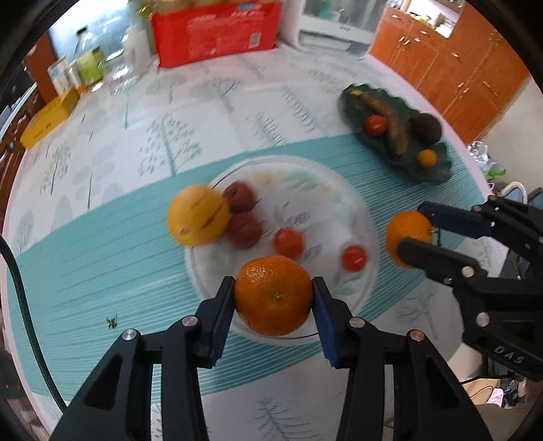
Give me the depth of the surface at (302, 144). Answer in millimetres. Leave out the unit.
252
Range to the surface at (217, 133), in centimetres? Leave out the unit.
24.5
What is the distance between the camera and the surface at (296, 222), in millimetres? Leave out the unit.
211
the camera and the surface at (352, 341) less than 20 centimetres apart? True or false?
true
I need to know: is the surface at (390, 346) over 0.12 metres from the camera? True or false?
false
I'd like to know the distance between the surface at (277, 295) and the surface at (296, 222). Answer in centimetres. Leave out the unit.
12.1
